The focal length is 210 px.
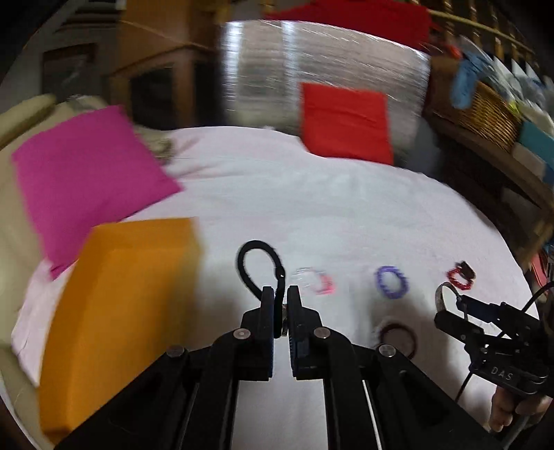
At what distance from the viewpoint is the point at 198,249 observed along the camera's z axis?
0.934 feet

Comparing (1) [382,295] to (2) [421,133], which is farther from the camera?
(2) [421,133]

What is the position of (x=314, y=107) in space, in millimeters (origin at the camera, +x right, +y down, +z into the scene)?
(157, -548, 765)

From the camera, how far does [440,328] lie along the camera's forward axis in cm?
14.0

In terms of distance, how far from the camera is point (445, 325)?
0.136m

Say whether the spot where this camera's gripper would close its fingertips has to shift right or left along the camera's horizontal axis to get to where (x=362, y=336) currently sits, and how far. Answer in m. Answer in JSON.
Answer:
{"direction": "right", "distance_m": 0.099}

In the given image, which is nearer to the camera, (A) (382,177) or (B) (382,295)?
(B) (382,295)

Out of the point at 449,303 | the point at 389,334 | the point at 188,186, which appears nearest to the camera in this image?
the point at 389,334

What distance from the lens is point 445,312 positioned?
0.140 metres

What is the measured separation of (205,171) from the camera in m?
0.543

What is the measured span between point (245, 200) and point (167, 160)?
301mm

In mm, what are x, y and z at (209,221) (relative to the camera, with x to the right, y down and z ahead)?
(-121, -28, 367)

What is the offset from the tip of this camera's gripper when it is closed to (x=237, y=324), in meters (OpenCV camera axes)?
(-0.045, 0.065, 0.094)

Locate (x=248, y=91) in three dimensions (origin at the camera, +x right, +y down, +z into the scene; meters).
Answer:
(-0.134, -0.688, 0.824)

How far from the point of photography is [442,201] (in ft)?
1.552

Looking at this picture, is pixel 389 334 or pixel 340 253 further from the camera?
pixel 340 253

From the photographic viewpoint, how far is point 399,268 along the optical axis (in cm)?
28.8

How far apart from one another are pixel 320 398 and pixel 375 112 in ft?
3.240

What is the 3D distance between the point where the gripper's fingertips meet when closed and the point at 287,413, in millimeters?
139

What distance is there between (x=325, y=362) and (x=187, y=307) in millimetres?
216

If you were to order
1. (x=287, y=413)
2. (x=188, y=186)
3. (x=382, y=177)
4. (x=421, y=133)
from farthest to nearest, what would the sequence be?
(x=421, y=133) → (x=382, y=177) → (x=188, y=186) → (x=287, y=413)

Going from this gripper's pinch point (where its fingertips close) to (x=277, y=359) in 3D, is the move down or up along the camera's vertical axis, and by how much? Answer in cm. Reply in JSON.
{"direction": "down", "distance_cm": 9.4}

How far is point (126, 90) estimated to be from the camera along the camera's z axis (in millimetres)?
602

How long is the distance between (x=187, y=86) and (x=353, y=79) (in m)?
0.723

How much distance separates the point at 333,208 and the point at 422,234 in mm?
192

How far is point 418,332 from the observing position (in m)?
0.208

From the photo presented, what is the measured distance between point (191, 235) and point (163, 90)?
82.0cm
